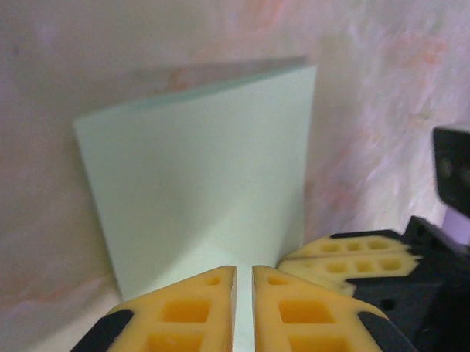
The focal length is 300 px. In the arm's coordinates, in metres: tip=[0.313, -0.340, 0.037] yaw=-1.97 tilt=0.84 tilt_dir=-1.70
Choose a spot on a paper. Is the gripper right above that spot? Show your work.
Paper: pixel (196, 170)
Spot straight below the gripper: (198, 235)
Offset right in the image ≈ -0.001 m
Offset up in the image ≈ 0.026 m
Image right, in the arm's axes = (cos(yaw), sin(yaw)) = (cos(-1.97), sin(-1.97)) = (-0.389, -0.921)
Image up, in the arm's axes = (-sin(yaw), cos(yaw)) = (0.921, -0.389)
Move = offset right × image right + offset up × image up = -0.001 × (-0.389, -0.921) + 0.026 × (0.921, -0.389) = (0.024, -0.009) m
Target = tip + move = (0.313, -0.340) + (0.024, -0.009) = (0.337, -0.349) m
Length of the move = √(0.024² + (-0.009)²) = 0.026 m
Lined up (within 0.02 m)? 0.026 ≥ 0.02, so no
